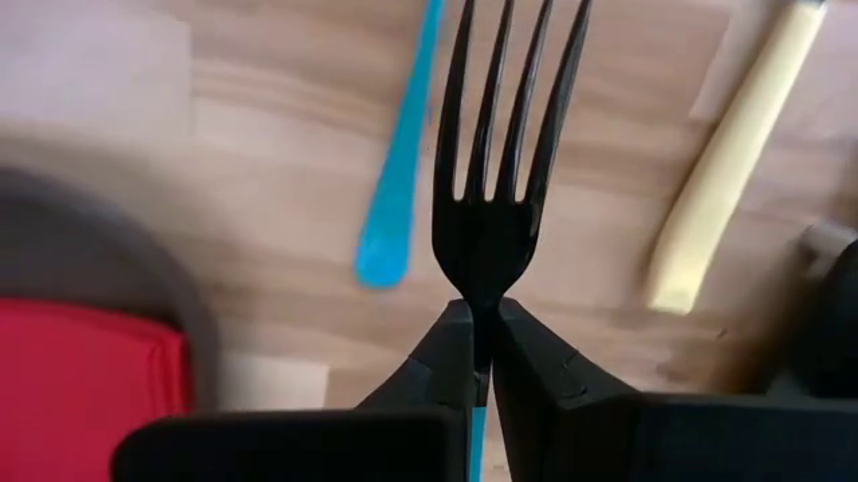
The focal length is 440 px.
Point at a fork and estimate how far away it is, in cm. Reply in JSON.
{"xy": [484, 229], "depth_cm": 10.1}
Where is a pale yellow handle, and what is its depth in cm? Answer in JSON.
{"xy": [707, 201], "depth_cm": 15.7}
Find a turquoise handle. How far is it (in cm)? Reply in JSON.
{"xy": [385, 236], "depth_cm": 16.4}
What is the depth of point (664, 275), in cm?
16.6
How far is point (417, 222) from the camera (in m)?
0.164
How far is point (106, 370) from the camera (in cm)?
17.3
